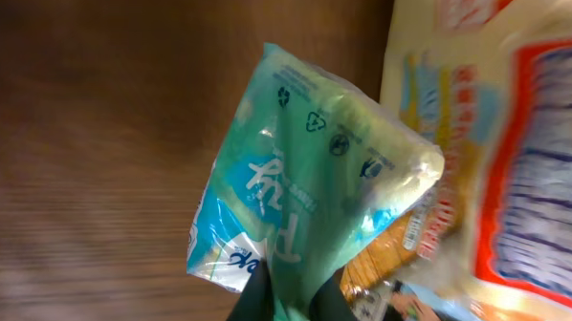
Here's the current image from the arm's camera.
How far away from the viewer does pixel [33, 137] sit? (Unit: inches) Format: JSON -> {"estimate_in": 5.7}
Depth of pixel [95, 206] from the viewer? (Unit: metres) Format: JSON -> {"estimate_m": 0.152}
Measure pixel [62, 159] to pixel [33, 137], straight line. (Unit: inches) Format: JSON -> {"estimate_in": 0.6}
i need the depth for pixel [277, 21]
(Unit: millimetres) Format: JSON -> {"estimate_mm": 146}
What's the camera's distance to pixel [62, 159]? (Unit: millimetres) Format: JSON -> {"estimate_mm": 147}
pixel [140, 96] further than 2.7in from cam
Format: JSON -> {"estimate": true}
